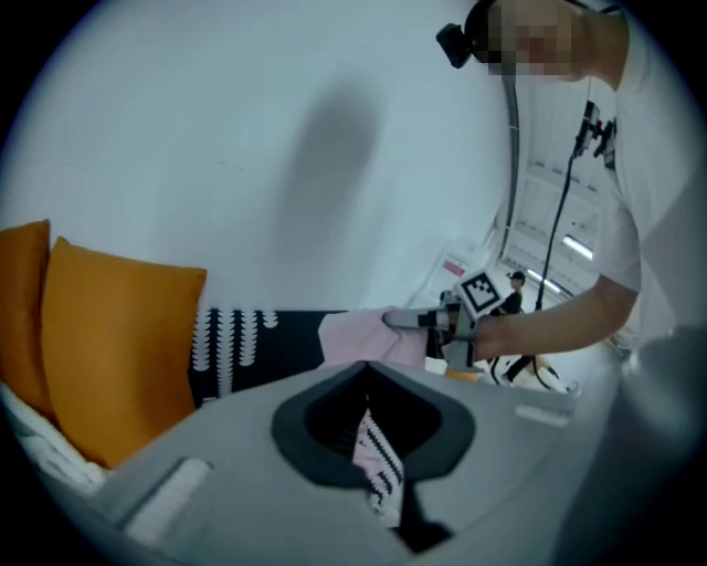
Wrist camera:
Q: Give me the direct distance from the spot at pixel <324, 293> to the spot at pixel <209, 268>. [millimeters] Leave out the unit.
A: 409
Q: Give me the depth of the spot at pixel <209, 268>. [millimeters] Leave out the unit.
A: 348
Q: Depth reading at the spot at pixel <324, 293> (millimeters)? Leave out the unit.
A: 662
